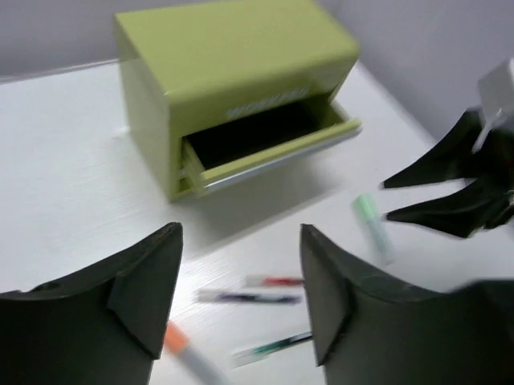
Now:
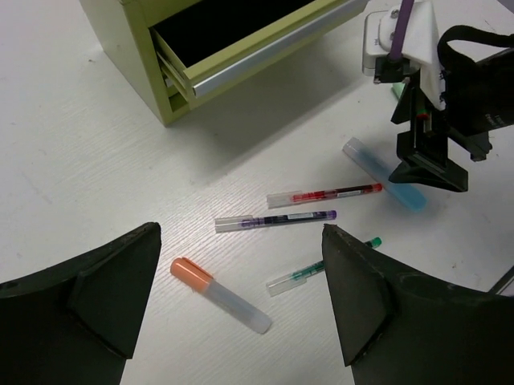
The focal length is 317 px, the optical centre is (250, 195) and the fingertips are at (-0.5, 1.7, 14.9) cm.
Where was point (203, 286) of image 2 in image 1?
[179, 347]
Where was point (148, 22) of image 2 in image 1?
[182, 133]
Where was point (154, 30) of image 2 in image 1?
[185, 139]
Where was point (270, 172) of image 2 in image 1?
[250, 255]
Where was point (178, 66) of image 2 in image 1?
[198, 166]
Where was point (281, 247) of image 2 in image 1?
[250, 323]
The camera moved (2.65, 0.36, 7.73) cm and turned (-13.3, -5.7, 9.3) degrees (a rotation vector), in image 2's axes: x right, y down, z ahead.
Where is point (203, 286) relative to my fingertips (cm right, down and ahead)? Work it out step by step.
Same point in image 1: (179, 347)
Lens distortion: small
With the camera's turn undone = (179, 347) rotated by (13.3, 5.7, -9.3) degrees = (233, 269)
Shift in x = 233 - 203 = 30 px
Pixels from centre = 233 - 250 = -17 px
Depth = (focal length × move right - pixels from centre × move ahead) / shift = (317 × 2.65 - (-17) × 7.73) / 30 = (840.05 - (-131.41)) / 30 = 971.46 / 30 = 32.4 cm
Right of the camera = (x - centre x) × depth / focal length = (203 - 250) × 32.4 / 317 = -4.8 cm
Down from the camera = (y - centre y) × depth / focal length = (286 - 195) × 32.4 / 317 = 9.3 cm
Offset = (right, down, depth) - fingertips = (-4.8, 9.3, 32.4) - (-0.5, 1.7, 14.9) = (-4.3, 7.6, 17.5) cm
Between the fingers? no
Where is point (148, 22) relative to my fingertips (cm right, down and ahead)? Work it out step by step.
Same point in image 1: (182, 133)
Lens distortion: small
With the camera's turn undone = (182, 133) rotated by (13.3, 5.7, -9.3) degrees = (195, 64)
Shift in x = 195 - 148 = 47 px
Pixels from centre = 195 - 250 = -55 px
Depth = (focal length × move right - pixels from centre × move ahead) / shift = (317 × 2.65 - (-55) × 7.73) / 47 = (840.05 - (-425.15)) / 47 = 1265.2 / 47 = 26.9 cm
Right of the camera ≈ -8.7 cm
Down from the camera ≈ -14.9 cm
Offset = (right, down, depth) - fingertips = (-8.7, -14.9, 26.9) - (-0.5, 1.7, 14.9) = (-8.2, -16.6, 12.0) cm
Between the fingers? no
